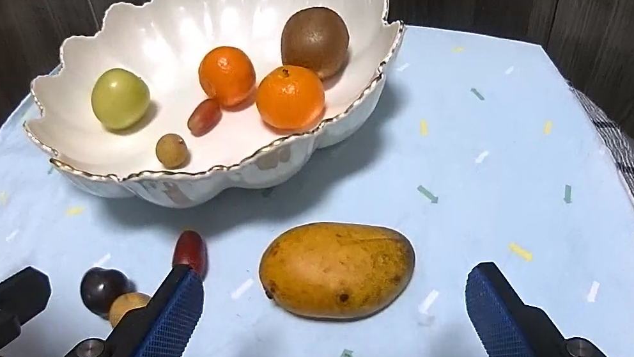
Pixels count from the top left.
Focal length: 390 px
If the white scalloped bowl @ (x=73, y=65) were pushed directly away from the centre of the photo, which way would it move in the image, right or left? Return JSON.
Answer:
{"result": "left"}
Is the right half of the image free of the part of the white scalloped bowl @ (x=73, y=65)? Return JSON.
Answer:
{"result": "yes"}
